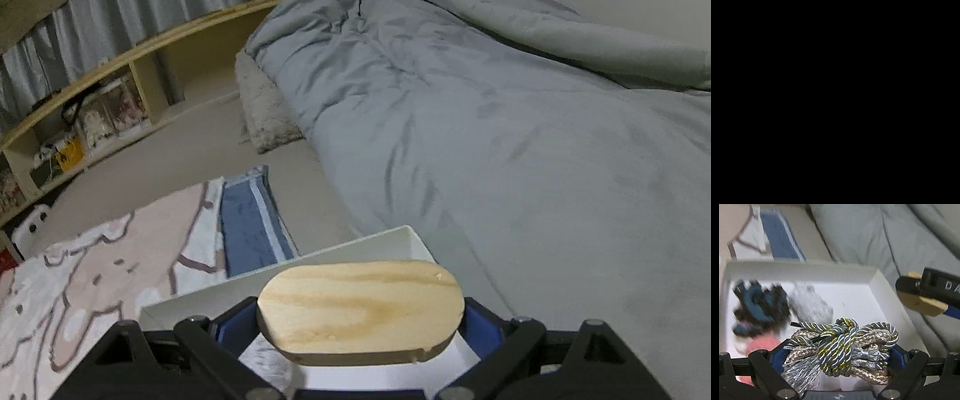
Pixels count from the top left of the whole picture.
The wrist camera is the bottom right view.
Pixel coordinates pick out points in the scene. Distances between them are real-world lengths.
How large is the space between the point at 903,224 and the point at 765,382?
1.635 ft

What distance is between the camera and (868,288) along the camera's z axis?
0.406 metres

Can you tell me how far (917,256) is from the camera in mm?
369

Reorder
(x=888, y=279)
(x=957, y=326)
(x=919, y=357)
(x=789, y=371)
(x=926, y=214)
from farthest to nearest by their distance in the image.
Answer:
(x=926, y=214)
(x=888, y=279)
(x=957, y=326)
(x=789, y=371)
(x=919, y=357)

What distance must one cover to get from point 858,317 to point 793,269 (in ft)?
0.489

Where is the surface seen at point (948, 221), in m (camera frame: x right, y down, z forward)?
(0.527, -0.391, 0.677)

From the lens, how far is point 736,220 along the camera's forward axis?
359 mm

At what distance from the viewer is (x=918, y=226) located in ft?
1.683

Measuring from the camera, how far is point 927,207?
0.550m

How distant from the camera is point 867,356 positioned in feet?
0.401

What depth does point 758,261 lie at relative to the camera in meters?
0.260

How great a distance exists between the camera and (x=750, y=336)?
0.204m

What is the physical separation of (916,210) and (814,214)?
1.261ft

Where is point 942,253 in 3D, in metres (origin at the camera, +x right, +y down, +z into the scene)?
(0.274, -0.128, 0.404)

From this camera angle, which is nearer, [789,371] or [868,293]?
[789,371]

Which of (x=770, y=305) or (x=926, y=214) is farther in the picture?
(x=926, y=214)

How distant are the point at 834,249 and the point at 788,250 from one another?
129 mm
